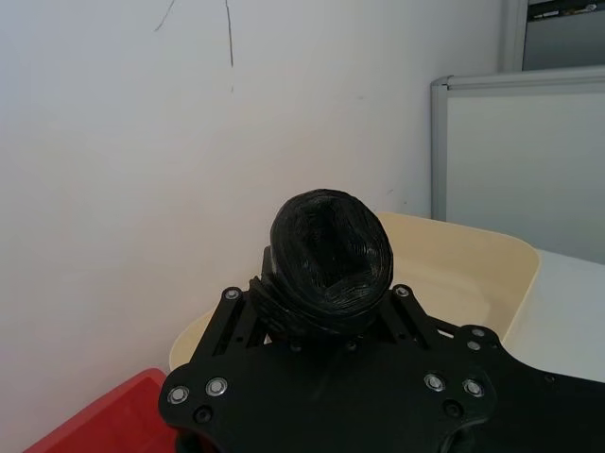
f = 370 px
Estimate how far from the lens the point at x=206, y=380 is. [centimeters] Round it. ~10cm
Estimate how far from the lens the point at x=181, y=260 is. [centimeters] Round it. ~45cm
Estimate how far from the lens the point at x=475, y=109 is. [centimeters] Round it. ~74cm
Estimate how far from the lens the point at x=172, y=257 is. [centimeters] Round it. ~44cm
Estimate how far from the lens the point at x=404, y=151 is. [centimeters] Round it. ~78cm
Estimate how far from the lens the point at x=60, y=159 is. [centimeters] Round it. ~33cm
